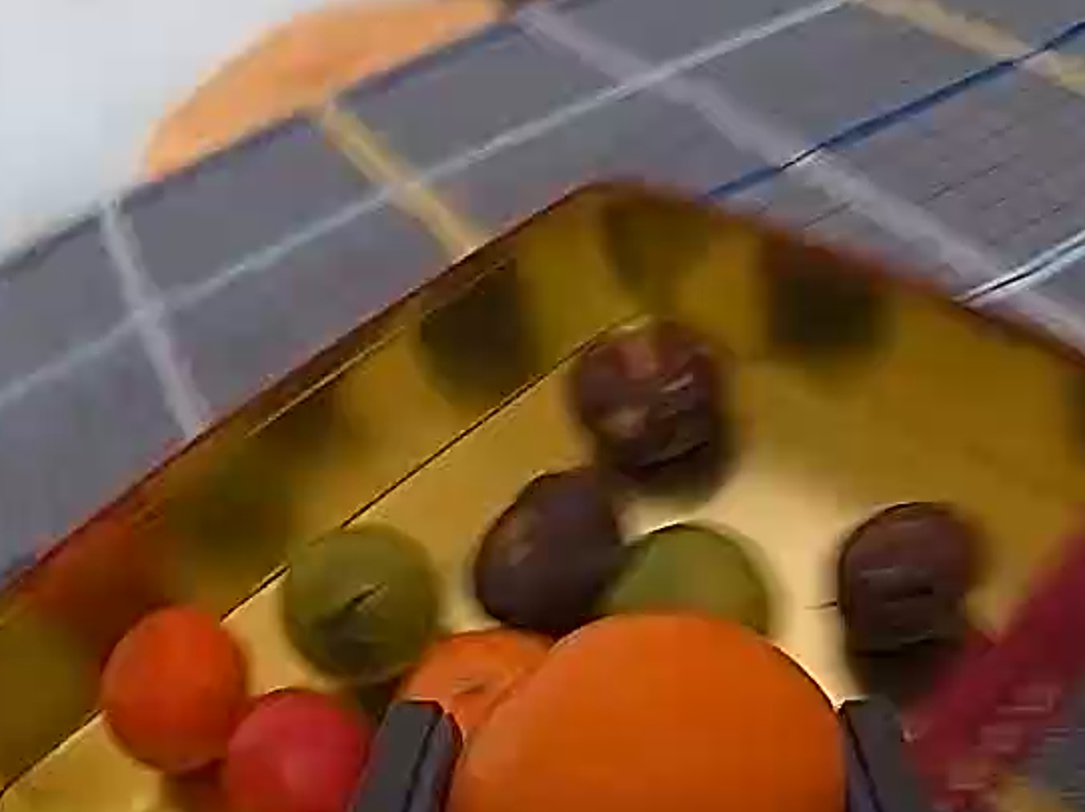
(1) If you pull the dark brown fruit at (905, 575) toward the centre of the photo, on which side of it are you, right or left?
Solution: left
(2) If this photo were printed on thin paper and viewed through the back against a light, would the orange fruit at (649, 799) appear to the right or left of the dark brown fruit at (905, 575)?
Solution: right
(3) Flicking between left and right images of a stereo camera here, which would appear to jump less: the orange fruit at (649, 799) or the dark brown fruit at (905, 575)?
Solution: the dark brown fruit
